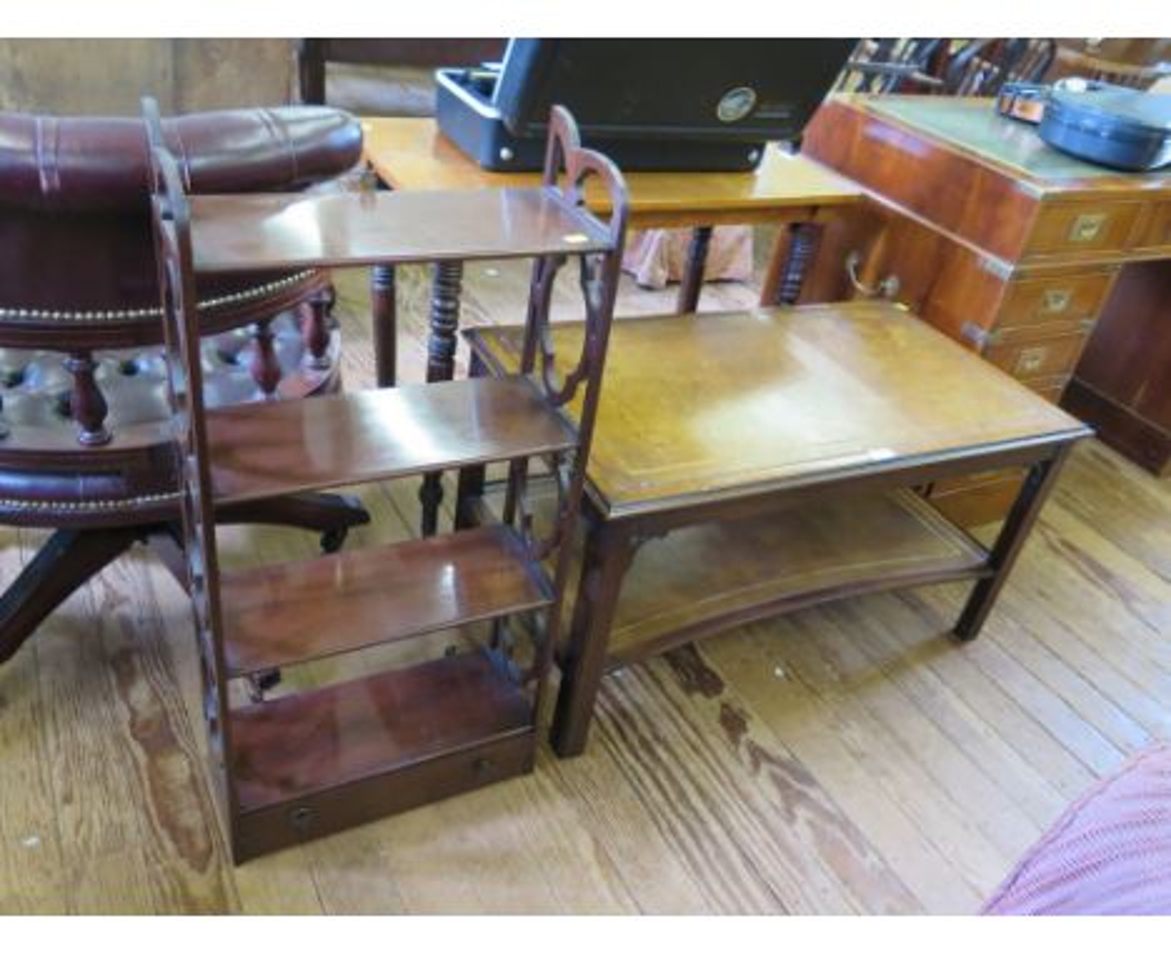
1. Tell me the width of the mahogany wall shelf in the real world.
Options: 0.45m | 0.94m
0.45m
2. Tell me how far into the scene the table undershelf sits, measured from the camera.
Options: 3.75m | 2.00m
2.00m
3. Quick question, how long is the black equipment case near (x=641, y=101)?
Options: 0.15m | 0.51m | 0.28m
0.51m
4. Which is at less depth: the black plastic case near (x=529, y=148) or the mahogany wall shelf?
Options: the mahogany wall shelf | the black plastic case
the mahogany wall shelf
